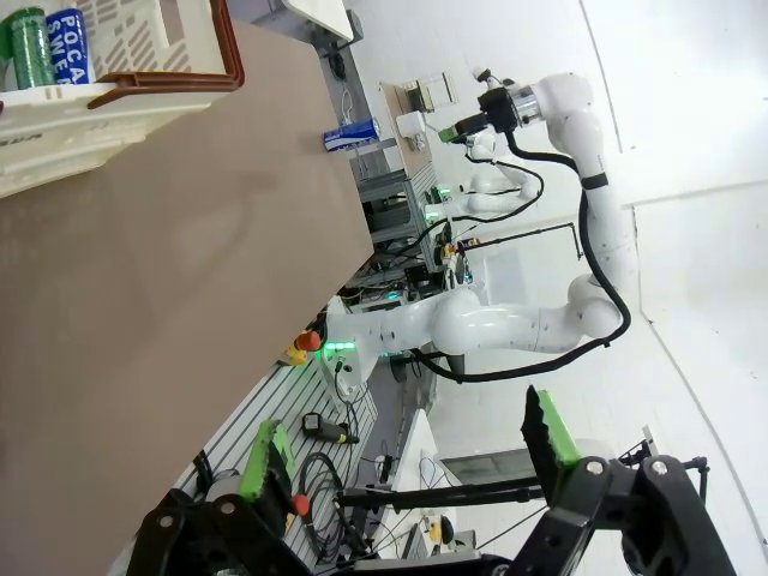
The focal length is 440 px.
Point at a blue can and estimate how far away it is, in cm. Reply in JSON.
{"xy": [355, 135], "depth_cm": 97.4}
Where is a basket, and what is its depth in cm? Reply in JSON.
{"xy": [163, 57], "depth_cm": 31.7}
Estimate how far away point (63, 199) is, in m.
0.34
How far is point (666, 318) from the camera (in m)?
3.81
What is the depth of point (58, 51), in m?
0.28
